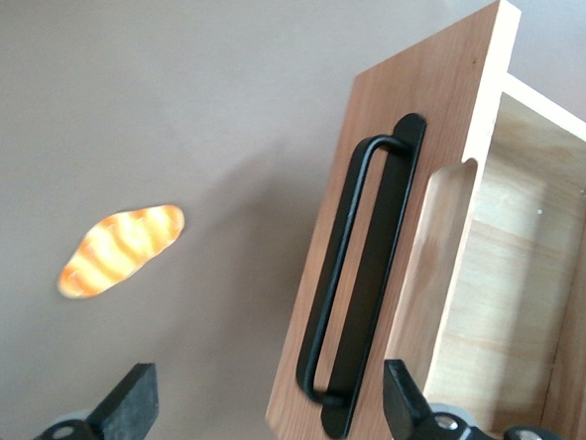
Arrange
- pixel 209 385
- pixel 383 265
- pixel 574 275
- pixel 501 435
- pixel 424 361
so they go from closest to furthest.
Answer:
pixel 424 361 < pixel 383 265 < pixel 501 435 < pixel 574 275 < pixel 209 385

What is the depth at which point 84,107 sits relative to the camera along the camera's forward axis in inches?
15.91

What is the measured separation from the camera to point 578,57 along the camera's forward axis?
70.4 centimetres

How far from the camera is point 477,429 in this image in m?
0.103

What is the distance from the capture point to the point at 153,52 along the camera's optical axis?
428 millimetres

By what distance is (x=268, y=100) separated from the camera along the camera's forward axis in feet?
1.578

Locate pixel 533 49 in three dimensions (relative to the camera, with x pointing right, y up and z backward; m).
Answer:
(0.415, 0.295, -0.660)

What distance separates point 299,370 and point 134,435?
117 millimetres

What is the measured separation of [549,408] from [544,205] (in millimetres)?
206

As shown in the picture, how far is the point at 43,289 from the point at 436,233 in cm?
38.9

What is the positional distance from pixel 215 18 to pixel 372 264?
0.369m

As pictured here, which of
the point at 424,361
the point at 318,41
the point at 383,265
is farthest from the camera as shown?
the point at 318,41

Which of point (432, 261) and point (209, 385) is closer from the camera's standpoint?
point (432, 261)

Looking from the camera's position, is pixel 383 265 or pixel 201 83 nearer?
pixel 383 265

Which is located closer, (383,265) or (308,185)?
(383,265)

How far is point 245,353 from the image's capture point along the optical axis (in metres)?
0.481

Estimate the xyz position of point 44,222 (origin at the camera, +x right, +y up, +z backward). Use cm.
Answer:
(-25.5, -0.3, -39.3)

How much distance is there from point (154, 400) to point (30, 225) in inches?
13.03

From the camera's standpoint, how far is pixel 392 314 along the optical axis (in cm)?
21.3

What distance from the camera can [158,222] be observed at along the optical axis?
1.366 ft

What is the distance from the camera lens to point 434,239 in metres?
0.210

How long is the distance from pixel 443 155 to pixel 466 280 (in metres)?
0.173

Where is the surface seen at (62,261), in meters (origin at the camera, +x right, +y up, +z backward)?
(-0.240, -0.043, -0.401)
